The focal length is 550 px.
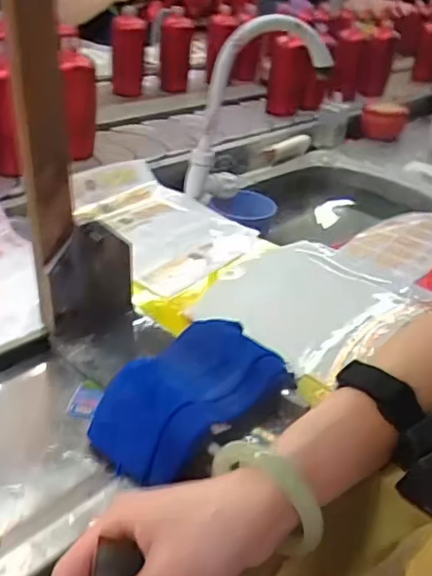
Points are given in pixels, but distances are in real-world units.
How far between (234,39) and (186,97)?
53.9 centimetres

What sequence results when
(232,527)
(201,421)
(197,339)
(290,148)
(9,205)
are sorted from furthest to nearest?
(290,148) > (9,205) > (197,339) > (201,421) > (232,527)

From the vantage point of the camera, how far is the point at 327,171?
1.139 m

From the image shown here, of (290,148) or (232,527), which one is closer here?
(232,527)

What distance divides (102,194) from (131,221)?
0.079 meters

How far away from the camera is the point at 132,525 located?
0.310 metres

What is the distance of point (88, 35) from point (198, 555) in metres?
2.016

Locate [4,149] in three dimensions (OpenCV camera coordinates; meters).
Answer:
(-0.354, -0.232, 0.912)

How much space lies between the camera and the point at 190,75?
153.3 cm

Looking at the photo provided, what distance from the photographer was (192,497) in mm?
314

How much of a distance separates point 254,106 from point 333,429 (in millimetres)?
1185

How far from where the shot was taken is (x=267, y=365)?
19.61 inches

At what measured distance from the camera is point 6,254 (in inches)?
27.09

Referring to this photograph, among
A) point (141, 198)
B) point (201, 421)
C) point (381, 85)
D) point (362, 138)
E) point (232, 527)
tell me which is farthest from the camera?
point (381, 85)

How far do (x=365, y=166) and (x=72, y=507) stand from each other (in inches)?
38.29

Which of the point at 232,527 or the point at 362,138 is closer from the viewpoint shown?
the point at 232,527

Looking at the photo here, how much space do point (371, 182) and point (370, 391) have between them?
843mm

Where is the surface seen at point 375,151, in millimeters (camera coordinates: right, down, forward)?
(371, -319, 1288)

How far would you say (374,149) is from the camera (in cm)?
130.3

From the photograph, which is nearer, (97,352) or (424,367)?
(424,367)

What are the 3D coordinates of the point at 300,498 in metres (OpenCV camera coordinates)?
(0.049, 0.121, 0.321)

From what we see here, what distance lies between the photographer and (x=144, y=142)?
3.666 feet

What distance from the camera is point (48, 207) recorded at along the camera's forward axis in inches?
19.47
